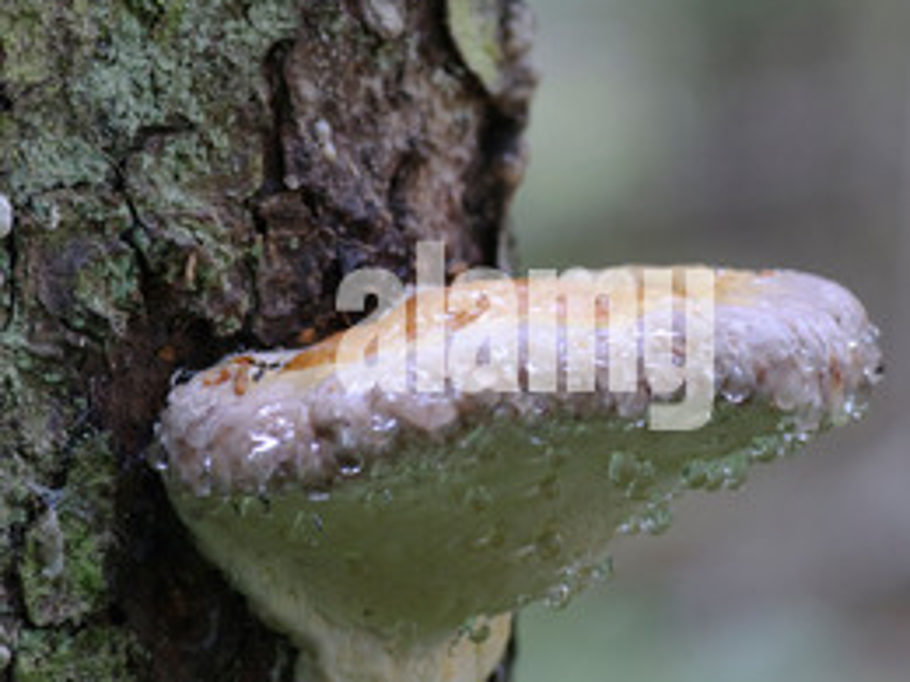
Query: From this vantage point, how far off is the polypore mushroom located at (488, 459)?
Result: 41.4 centimetres
